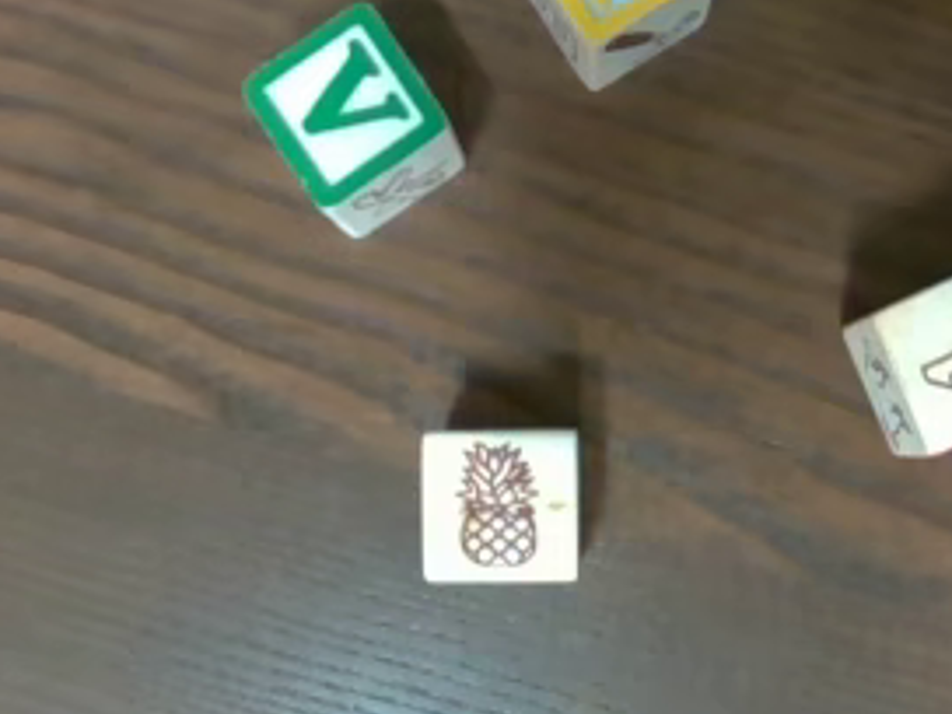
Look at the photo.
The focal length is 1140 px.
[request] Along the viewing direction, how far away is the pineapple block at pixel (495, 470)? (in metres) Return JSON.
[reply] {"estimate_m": 0.220}
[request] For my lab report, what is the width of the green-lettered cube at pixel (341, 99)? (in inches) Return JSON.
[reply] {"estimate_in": 1.1}
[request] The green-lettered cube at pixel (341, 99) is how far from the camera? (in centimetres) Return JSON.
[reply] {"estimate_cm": 21.7}
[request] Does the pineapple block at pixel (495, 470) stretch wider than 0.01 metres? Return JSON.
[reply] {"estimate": true}
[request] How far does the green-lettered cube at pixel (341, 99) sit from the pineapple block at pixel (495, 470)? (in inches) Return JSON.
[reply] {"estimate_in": 3.0}
